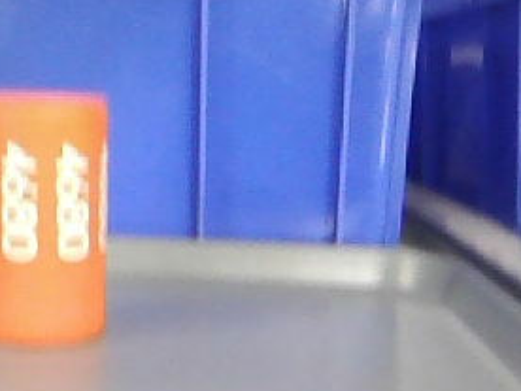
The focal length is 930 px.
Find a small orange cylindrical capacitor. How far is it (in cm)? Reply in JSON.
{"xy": [40, 218], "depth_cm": 30.1}
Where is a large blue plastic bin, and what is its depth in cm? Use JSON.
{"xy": [68, 59], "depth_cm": 44.0}
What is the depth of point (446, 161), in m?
0.729
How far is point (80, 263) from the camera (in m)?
0.311
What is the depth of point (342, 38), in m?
0.430
